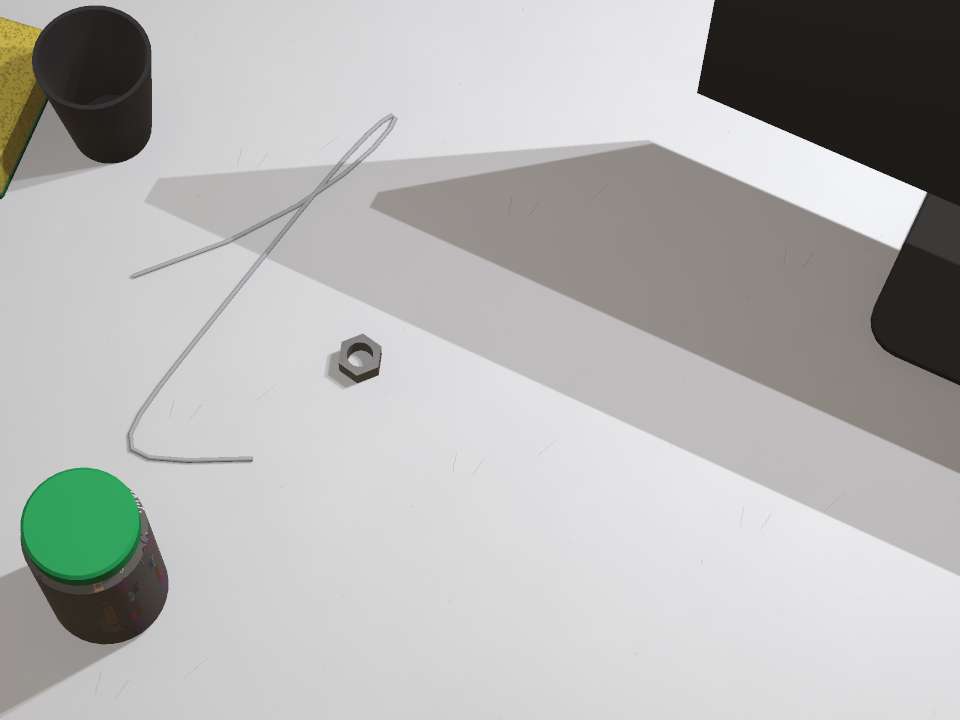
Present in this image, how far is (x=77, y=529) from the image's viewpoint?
134.6cm

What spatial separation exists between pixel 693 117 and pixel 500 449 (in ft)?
0.898

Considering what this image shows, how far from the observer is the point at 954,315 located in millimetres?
1533

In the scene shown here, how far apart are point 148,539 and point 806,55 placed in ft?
1.597

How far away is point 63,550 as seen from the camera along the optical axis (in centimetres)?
134.1

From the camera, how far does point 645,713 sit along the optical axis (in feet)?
4.724

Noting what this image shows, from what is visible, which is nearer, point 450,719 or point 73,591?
point 73,591

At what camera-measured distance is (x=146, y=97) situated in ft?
5.006

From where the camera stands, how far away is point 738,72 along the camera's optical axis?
1478 mm

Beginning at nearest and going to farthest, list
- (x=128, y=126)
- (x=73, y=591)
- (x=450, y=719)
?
1. (x=73, y=591)
2. (x=450, y=719)
3. (x=128, y=126)

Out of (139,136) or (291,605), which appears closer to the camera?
(291,605)

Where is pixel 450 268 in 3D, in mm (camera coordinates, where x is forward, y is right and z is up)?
(1554, -19, 60)

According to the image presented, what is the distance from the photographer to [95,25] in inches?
60.30

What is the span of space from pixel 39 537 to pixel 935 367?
1.901 ft

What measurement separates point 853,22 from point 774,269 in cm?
23.1

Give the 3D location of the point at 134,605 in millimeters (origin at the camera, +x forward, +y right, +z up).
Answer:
(1403, -205, -146)

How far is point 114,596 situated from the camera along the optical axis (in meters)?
1.369
